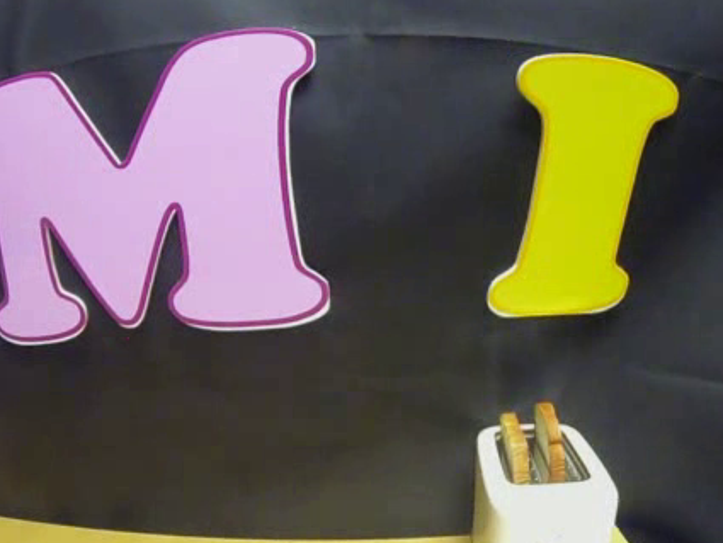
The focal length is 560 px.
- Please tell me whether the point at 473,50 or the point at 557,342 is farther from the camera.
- The point at 557,342
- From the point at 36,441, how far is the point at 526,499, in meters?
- ~0.558 m
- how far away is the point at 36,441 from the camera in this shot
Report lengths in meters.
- ~0.546 m
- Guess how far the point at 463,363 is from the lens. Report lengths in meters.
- ~0.560 m
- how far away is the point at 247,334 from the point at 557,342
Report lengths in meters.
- ~0.333 m
